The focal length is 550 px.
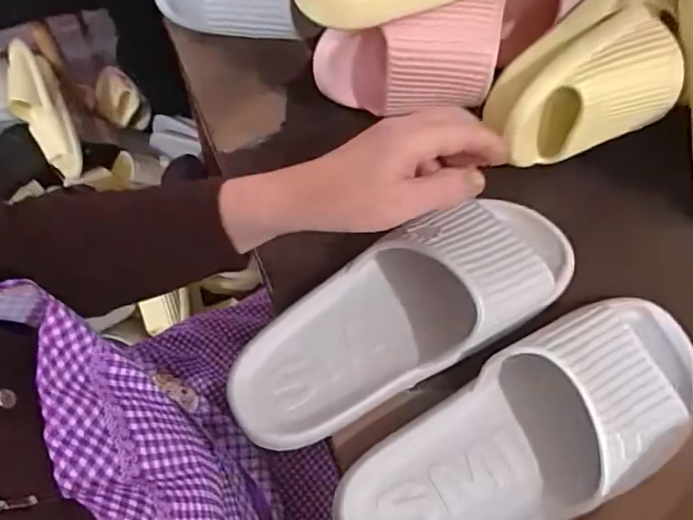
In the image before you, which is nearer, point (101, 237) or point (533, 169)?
point (101, 237)

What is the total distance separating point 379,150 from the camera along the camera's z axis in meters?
0.330

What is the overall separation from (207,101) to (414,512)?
38.5 centimetres

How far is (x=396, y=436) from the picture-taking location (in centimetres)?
36.6

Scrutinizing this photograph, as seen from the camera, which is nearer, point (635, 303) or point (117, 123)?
point (635, 303)

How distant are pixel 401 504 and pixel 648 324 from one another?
0.734 feet

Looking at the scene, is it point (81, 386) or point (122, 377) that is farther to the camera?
point (122, 377)

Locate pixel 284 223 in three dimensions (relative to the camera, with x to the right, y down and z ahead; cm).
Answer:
(-4.1, -2.3, 35.4)

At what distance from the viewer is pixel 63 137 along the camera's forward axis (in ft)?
3.906

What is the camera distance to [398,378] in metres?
0.376

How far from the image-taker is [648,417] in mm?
357

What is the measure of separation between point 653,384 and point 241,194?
29.4 cm

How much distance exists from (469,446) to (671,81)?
0.297m

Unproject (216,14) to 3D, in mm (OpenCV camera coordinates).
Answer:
(-118, -220, 495)

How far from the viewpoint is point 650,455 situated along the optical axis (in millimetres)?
354

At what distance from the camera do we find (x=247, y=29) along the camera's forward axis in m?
0.496

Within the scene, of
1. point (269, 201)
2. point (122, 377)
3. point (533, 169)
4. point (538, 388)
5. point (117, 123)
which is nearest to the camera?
point (122, 377)

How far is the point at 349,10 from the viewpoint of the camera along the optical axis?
1.242 feet

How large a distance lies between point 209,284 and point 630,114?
0.768m

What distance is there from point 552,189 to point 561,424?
192 mm

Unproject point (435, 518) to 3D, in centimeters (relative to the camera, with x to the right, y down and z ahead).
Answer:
(5.6, 16.4, 34.8)

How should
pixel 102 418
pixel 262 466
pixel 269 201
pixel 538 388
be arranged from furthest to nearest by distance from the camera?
pixel 262 466 → pixel 538 388 → pixel 269 201 → pixel 102 418

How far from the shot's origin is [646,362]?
0.375 m
